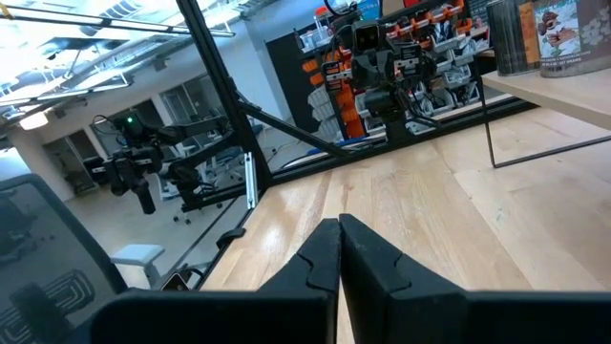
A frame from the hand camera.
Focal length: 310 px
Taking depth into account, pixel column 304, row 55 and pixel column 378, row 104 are 227 centimeters apart.
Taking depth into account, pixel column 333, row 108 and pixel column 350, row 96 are 20 centimeters apart.
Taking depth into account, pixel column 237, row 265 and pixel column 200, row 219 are 324 centimeters apart.
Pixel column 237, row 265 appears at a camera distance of 51 centimeters.
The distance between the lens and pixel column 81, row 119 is 462 centimeters.
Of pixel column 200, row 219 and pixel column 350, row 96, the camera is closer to pixel column 350, row 96.
